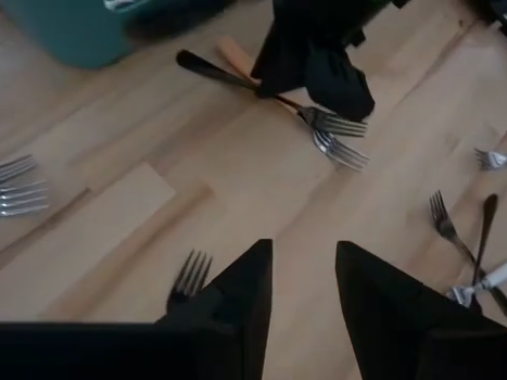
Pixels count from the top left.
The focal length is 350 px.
does the dark fork at (445, 229) fall within 67 cm of gripper tips
Reply YES or NO.
Answer:
YES
How far forward of the tool tip is the silver fork at (1, 201), along the tool axis (centimeters)?
Answer:
16.1 cm
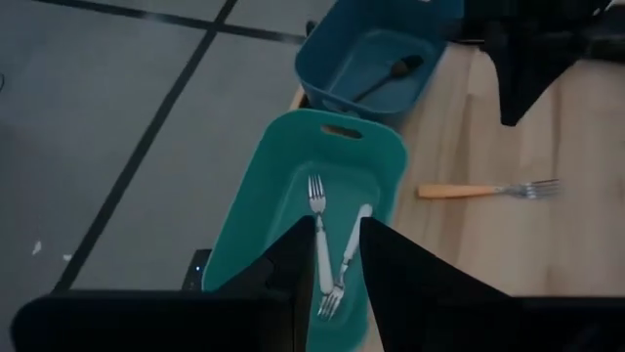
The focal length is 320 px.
does the silver fork at (315, 186) fall within 80 cm of gripper tips
Reply YES or NO.
Answer:
YES
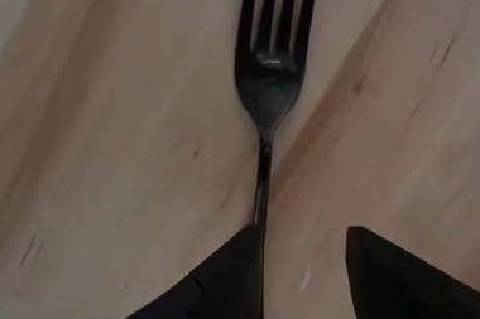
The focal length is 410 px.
does the dark fork at (272, 61) fall within 3 cm of gripper tips
Reply YES or NO.
Answer:
NO
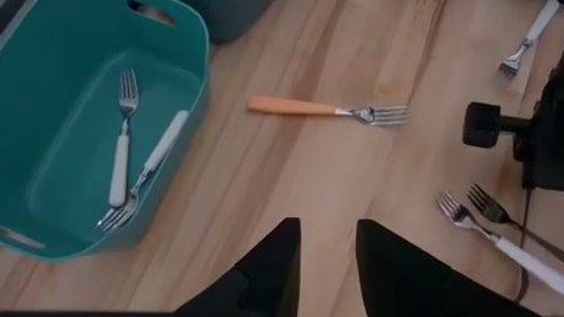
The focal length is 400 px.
does the orange-handled fork at (391, 115) fall within 90 cm of gripper tips
Reply YES or NO.
Answer:
YES
